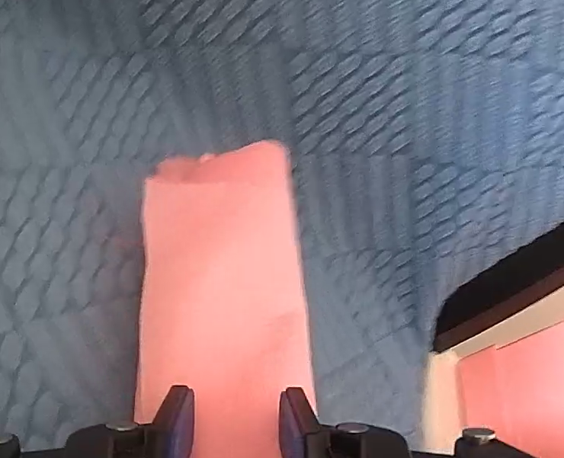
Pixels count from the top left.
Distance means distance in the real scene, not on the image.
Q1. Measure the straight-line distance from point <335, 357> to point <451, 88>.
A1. Around 16.2 cm, point to point.

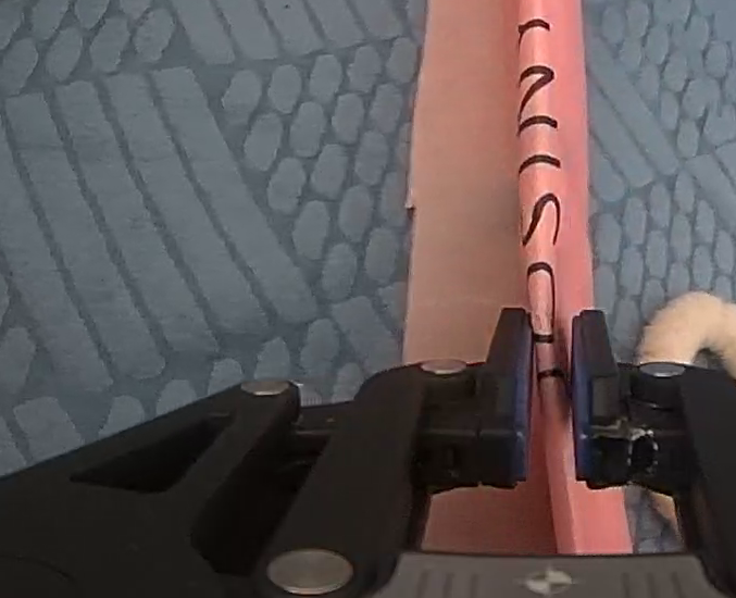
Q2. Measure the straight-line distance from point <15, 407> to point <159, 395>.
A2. Around 3.4 cm, point to point.

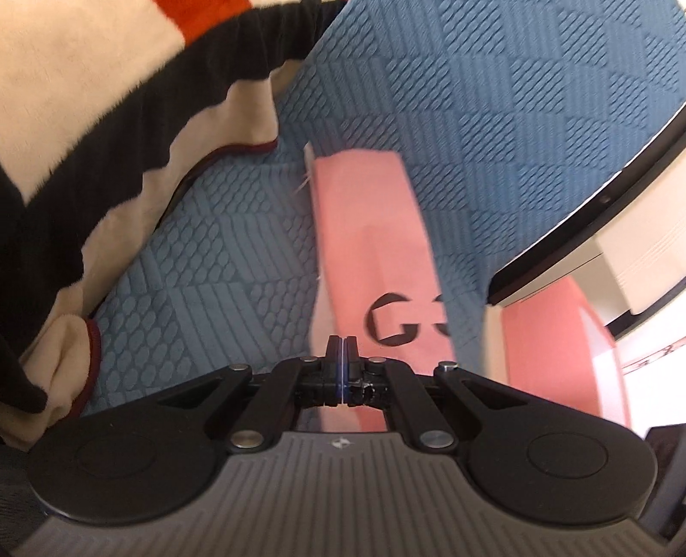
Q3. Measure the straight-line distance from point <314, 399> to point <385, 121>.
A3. Around 33.0 cm, point to point.

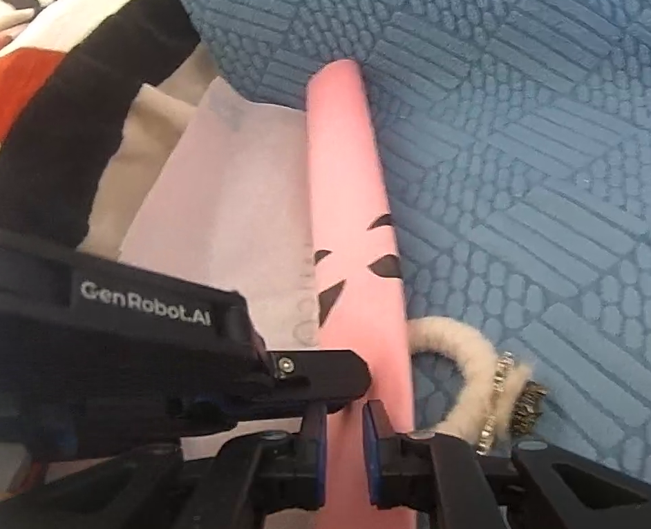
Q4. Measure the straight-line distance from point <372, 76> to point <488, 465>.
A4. Around 28.0 cm, point to point.

